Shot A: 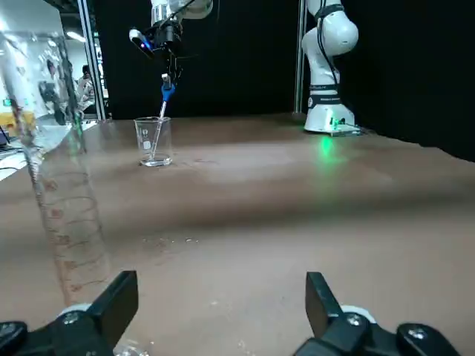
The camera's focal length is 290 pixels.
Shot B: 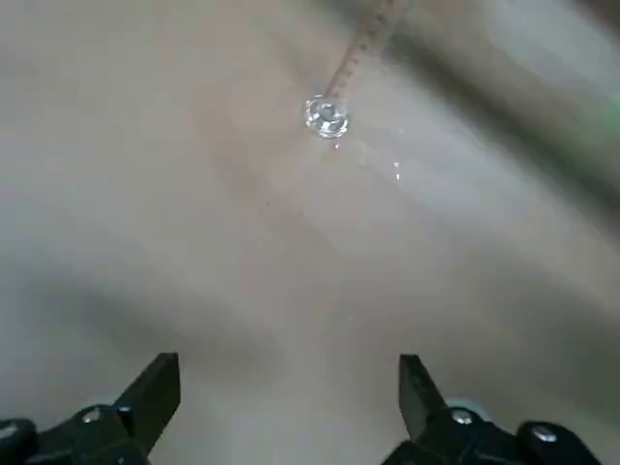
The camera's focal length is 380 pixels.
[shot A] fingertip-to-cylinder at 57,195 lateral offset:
87 millimeters to the left
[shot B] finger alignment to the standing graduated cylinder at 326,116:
21 millimeters to the right and 160 millimeters up
